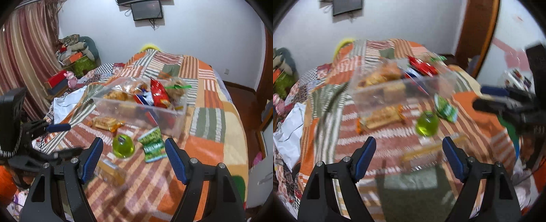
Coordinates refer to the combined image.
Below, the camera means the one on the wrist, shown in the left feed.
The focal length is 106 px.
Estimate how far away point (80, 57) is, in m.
1.338
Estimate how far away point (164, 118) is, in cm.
20.6
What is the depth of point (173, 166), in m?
0.084
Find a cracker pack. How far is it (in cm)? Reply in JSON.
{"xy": [105, 122], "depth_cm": 26.8}
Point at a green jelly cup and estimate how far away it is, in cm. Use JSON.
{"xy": [123, 147], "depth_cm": 20.0}
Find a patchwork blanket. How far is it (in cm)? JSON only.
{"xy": [205, 147], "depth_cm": 18.5}
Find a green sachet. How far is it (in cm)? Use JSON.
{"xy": [152, 147], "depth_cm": 19.7}
